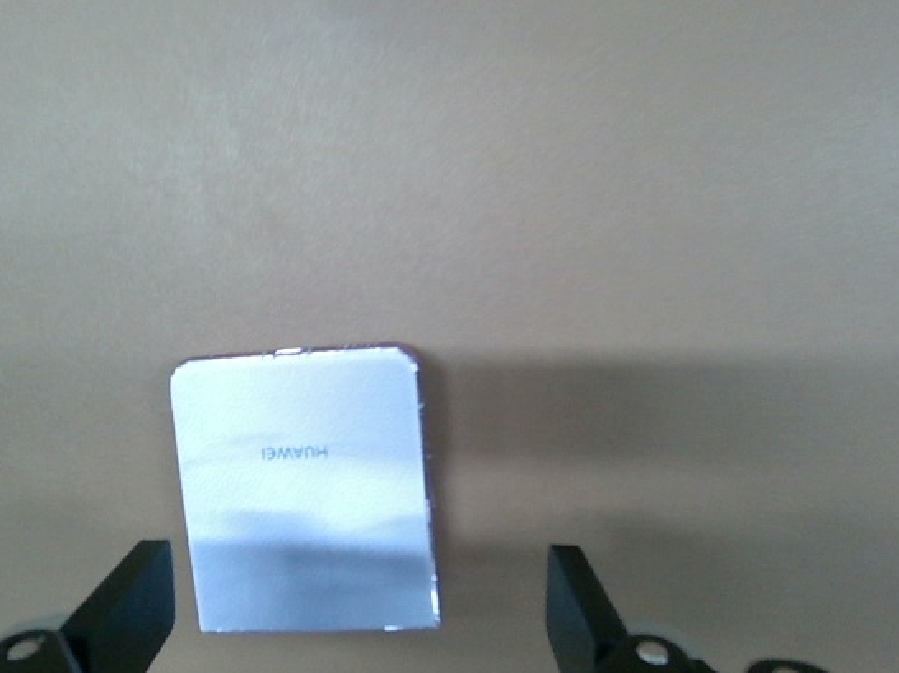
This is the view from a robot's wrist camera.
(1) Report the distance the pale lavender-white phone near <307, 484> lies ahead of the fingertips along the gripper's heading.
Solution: 2.4 cm more.
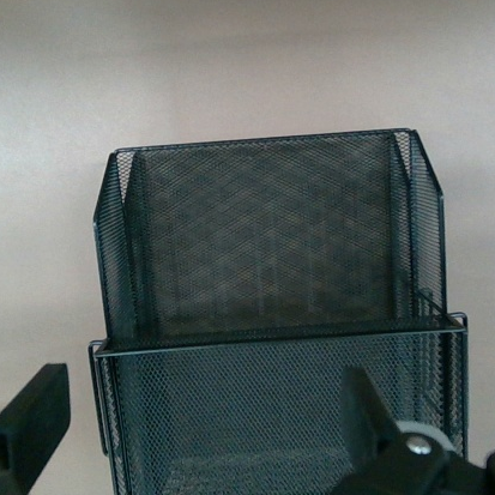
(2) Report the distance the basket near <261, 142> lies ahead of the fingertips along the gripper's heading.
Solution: 27.8 cm more.
